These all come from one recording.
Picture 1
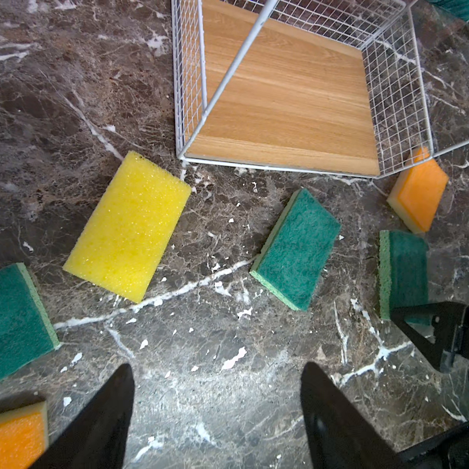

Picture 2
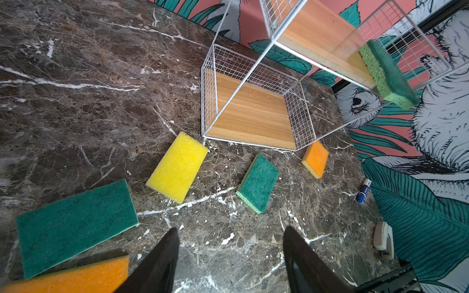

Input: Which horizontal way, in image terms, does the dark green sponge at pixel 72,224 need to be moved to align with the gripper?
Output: right
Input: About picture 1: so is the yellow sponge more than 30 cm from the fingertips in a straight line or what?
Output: No.
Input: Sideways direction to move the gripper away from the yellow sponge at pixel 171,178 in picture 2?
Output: right
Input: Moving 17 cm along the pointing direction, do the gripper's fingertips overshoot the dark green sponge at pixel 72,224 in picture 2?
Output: Yes.
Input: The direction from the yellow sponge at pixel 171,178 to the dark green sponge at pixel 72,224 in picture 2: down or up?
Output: down
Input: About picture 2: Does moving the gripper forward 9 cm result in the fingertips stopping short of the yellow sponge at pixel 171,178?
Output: Yes.
